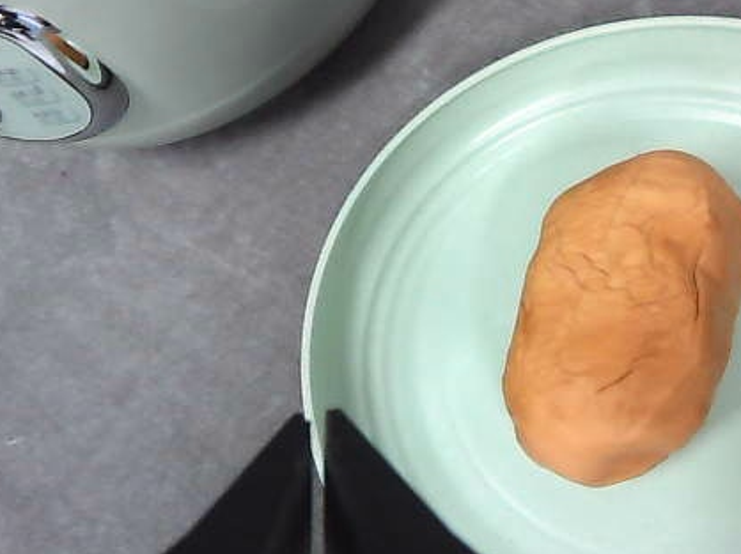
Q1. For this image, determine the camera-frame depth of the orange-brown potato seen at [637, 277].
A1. 19.5 cm.

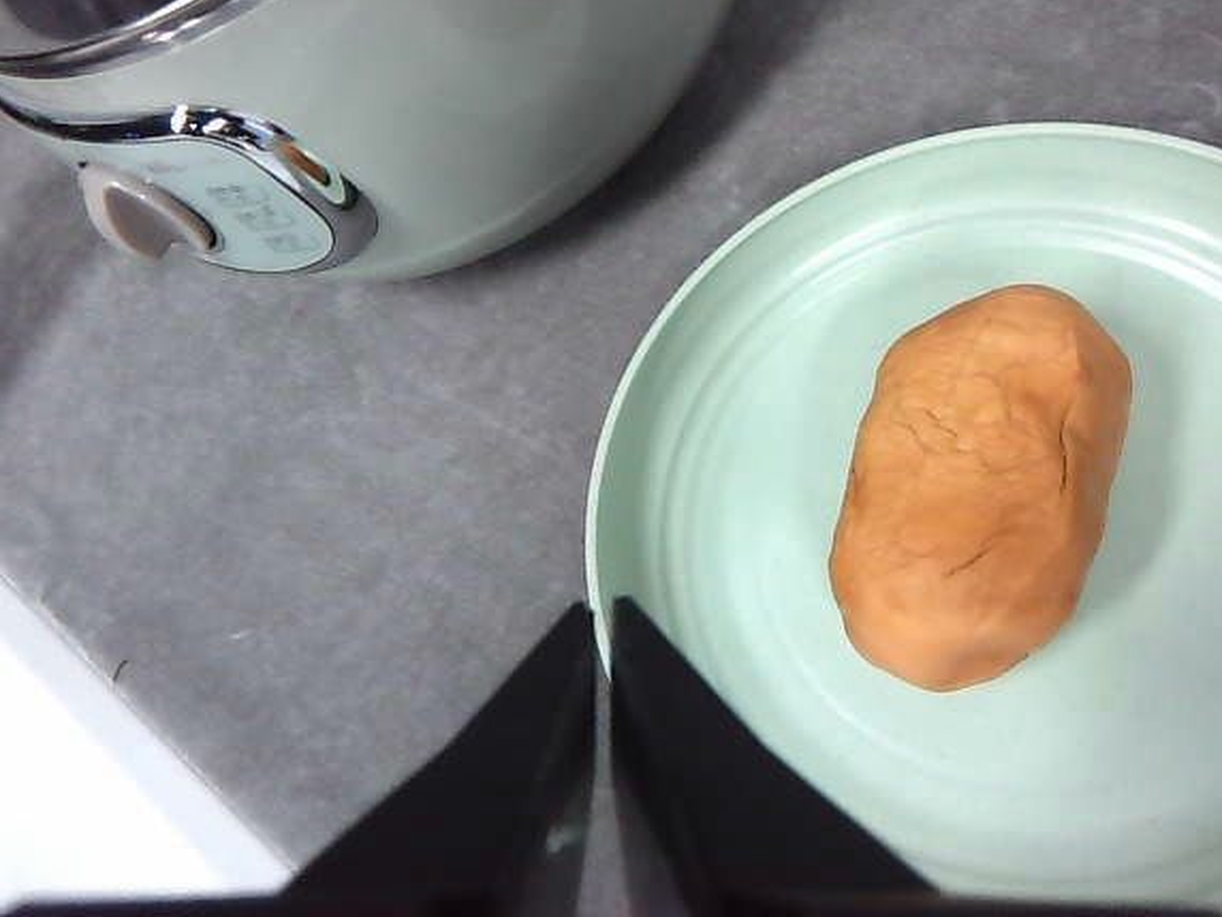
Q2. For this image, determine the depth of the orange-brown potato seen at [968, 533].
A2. 18.9 cm.

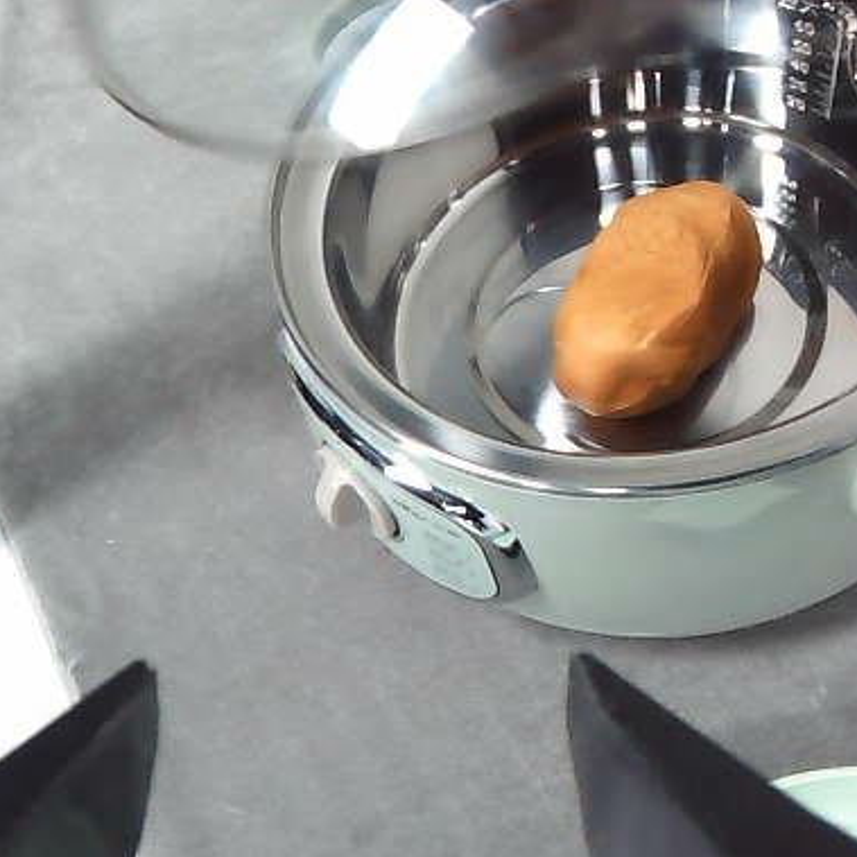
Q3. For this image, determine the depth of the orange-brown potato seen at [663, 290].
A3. 33.3 cm.

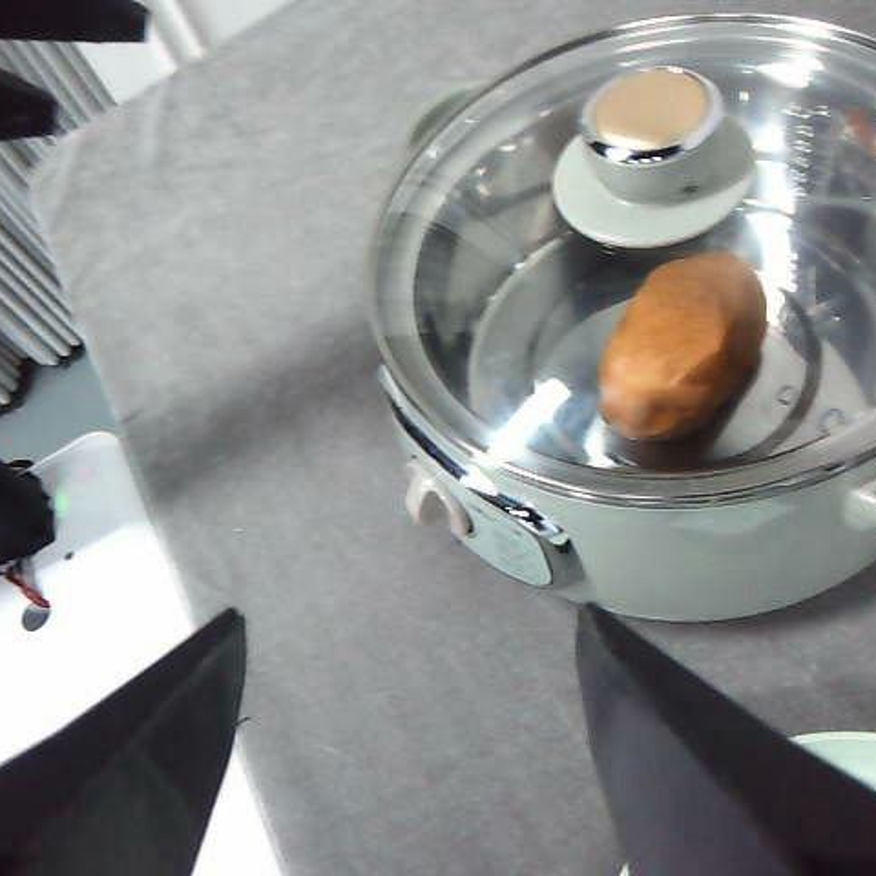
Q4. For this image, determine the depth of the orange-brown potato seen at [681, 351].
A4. 33.2 cm.

